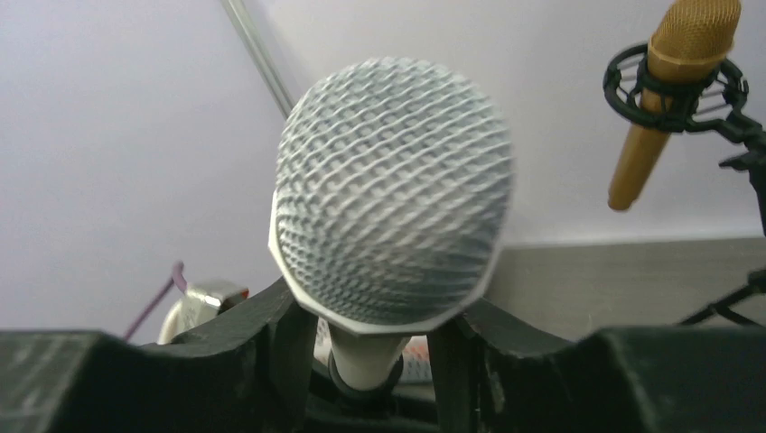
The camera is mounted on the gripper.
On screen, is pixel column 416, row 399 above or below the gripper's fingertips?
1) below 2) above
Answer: 1) below
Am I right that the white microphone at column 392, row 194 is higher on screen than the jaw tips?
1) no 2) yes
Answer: 2) yes
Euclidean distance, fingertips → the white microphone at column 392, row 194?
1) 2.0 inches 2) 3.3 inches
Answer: 2) 3.3 inches
